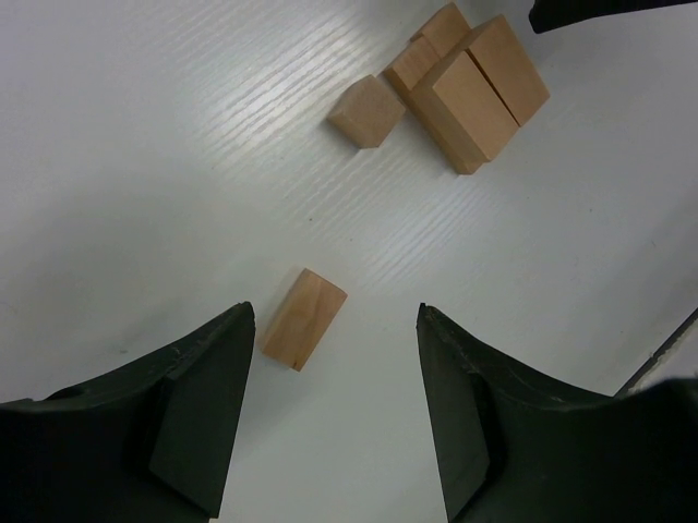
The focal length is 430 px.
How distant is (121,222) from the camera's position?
0.652 feet

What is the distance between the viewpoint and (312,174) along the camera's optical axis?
0.739 ft

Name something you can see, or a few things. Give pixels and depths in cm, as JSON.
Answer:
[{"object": "loose block", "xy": [302, 318], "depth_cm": 22.6}]

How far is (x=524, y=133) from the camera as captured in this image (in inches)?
10.43

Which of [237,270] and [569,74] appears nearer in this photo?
[237,270]

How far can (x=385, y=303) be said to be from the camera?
25.5 cm

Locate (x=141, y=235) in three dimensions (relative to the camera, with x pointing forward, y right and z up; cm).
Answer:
(20.3, -10.1, 1.3)

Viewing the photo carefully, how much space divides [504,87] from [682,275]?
0.825ft

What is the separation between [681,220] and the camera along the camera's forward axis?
12.98 inches

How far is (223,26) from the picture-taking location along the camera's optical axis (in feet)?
0.65

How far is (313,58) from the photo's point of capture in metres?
0.21

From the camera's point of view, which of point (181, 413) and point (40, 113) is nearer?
point (181, 413)

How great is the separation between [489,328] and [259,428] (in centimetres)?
16.0

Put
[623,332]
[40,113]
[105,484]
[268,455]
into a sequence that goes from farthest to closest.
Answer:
[623,332] > [268,455] > [40,113] > [105,484]

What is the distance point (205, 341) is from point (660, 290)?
36.5cm

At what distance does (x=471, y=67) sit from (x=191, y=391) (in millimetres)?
188

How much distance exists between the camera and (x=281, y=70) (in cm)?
21.0

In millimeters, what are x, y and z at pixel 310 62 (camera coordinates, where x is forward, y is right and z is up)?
(214, -22, 100)
